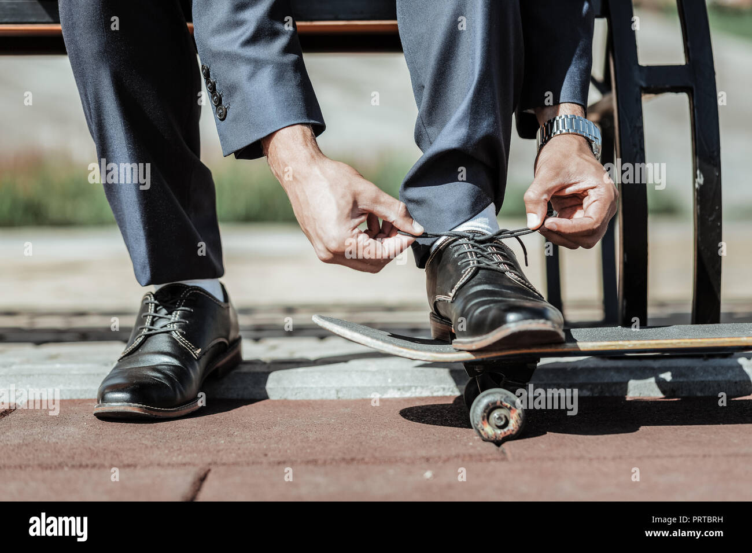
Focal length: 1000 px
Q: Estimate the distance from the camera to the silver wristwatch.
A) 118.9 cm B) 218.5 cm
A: A
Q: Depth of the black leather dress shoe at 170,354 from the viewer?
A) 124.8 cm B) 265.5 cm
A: A
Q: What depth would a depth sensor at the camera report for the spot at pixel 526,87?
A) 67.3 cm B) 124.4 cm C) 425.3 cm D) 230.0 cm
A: B
